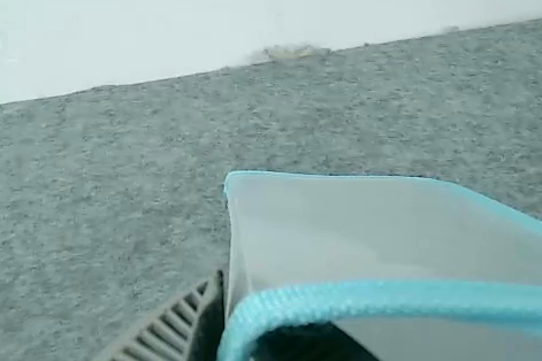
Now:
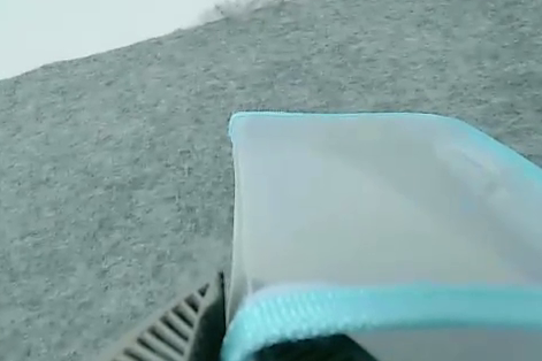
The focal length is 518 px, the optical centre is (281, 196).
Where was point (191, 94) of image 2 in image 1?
[234, 131]
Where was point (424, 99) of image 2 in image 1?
[461, 161]
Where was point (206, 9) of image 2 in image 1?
[255, 52]
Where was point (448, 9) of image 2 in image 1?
[489, 77]
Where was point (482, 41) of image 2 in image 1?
[521, 111]
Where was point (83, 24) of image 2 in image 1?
[138, 53]
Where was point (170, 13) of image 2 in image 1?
[221, 51]
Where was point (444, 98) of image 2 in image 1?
[481, 162]
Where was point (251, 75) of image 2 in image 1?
[293, 118]
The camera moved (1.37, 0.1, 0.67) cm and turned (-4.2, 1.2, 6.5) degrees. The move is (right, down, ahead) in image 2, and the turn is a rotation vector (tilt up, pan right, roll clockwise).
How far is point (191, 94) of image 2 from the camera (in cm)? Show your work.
Match in image 1: (234, 131)
Lens distortion: small
Without the rotation = (234, 131) rotated by (4.2, -1.2, -6.5) degrees = (213, 98)
Disparity in x = 213 - 191 = 22 px
Pixels from centre = 213 - 281 = -68 px
Depth = (focal length * move right - pixels from centre * move ahead) / disparity = (518 * 1.37 - (-68) * 0.67) / 22 = (709.66 - (-45.56)) / 22 = 755.22 / 22 = 34.3 cm
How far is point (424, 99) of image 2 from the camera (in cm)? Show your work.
Match in image 1: (461, 161)
Lens distortion: small
Without the rotation = (461, 161) rotated by (4.2, -1.2, -6.5) degrees = (443, 103)
Disparity in x = 443 - 424 = 19 px
Pixels from centre = 443 - 281 = 162 px
Depth = (focal length * move right - pixels from centre * move ahead) / disparity = (518 * 1.37 - 162 * 0.67) / 19 = (709.66 - 108.54) / 19 = 601.12 / 19 = 31.6 cm
